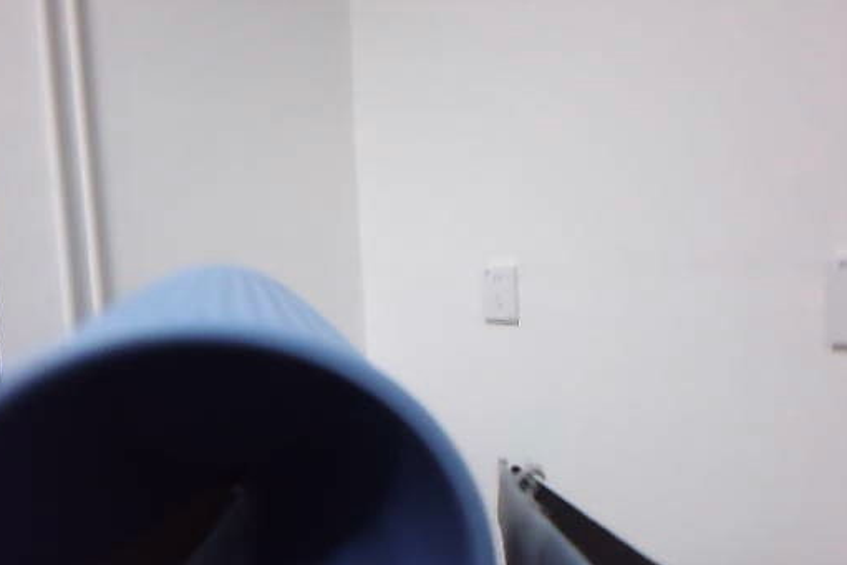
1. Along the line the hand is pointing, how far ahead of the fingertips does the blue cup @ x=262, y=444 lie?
Roughly 1.9 in.
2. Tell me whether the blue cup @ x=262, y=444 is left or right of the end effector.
My answer: left.
